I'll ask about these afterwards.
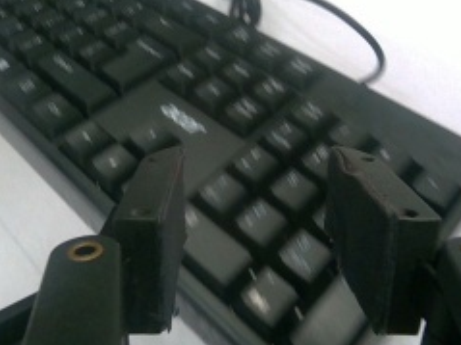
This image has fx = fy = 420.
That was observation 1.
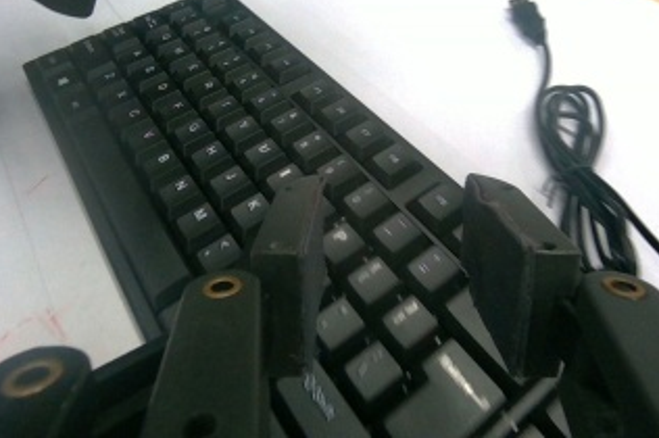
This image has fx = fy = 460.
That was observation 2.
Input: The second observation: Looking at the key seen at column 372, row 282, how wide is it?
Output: roughly 0.014 metres
